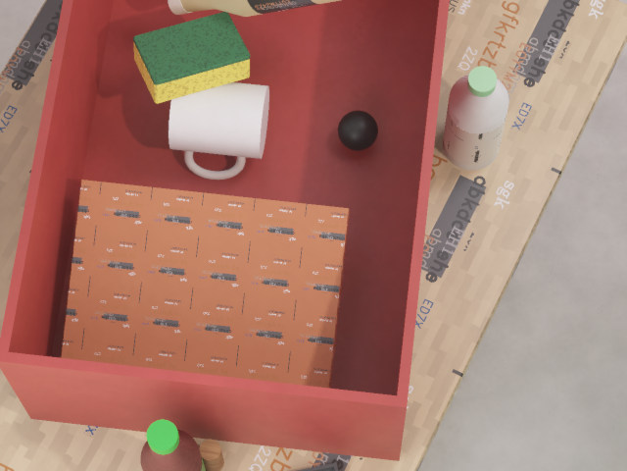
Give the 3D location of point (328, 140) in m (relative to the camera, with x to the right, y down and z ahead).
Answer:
(0.017, -0.108, 2.097)

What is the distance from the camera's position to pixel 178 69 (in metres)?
1.981

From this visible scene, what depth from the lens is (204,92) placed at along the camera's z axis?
6.598 ft

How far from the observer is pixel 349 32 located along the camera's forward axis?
2144mm

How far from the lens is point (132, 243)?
1.954 m

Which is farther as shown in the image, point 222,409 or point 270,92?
point 270,92

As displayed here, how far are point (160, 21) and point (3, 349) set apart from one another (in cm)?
52.7

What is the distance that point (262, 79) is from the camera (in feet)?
6.968

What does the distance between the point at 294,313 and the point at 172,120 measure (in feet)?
0.836

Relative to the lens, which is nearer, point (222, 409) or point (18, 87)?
point (222, 409)

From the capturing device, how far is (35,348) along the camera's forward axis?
1921mm

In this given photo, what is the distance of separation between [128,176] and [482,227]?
40.3 centimetres

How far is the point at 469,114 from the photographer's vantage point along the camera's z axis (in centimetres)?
196.4

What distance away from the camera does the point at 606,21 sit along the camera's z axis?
2149 millimetres

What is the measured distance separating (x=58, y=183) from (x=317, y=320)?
31.0 cm

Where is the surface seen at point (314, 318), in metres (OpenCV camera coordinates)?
(0.002, 0.087, 1.941)

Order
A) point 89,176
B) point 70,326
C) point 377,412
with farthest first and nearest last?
point 89,176 > point 70,326 > point 377,412

